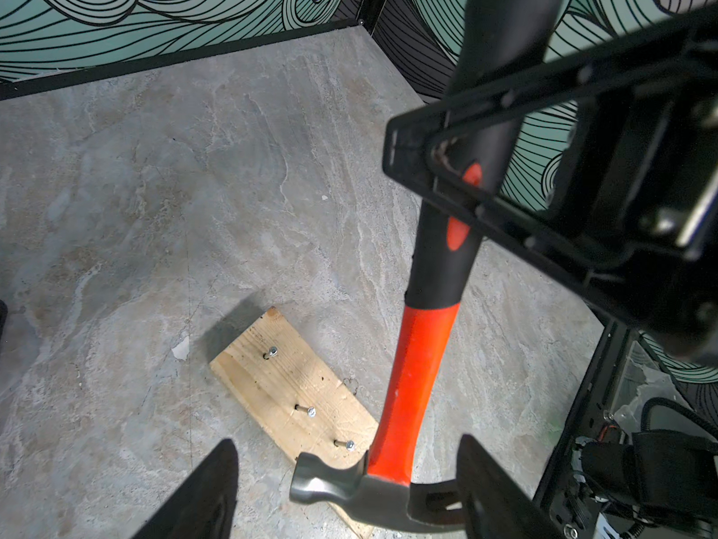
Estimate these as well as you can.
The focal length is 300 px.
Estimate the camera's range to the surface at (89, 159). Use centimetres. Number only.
31.5
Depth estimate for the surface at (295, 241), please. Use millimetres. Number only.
377
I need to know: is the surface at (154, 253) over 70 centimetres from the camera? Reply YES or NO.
NO
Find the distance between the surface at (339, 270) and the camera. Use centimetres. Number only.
38.7
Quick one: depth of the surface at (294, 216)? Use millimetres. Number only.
389
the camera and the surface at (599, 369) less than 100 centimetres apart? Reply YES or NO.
YES
